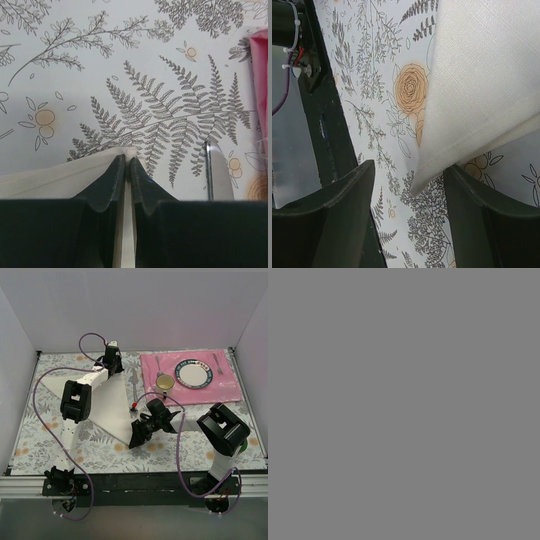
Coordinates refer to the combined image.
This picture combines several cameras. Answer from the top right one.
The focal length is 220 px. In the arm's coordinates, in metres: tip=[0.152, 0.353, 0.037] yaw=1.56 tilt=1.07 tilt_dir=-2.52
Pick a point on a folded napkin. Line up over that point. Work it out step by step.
Folded napkin: pixel (500, 72)
Spot straight below the gripper: (418, 162)
Gap right in the image ≈ 0.054 m
Gap up in the image ≈ 0.055 m
Image right, in the arm's axes = (cos(yaw), sin(yaw)) = (cos(1.56), sin(1.56)) = (0.011, 1.000)
Image up, in the arm's axes = (-sin(yaw), cos(yaw)) = (-1.000, 0.011)
Move = gap right × image right + gap up × image up = 0.054 × (0.011, 1.000) + 0.055 × (-1.000, 0.011) = (-0.054, 0.055) m
Goal = tip + move = (0.152, 0.353) + (-0.054, 0.055) = (0.098, 0.408) m
Length of the move = √((-0.054)² + 0.055²) = 0.077 m
Lined up already (within 0.02 m)? 0.077 ≥ 0.02, so no
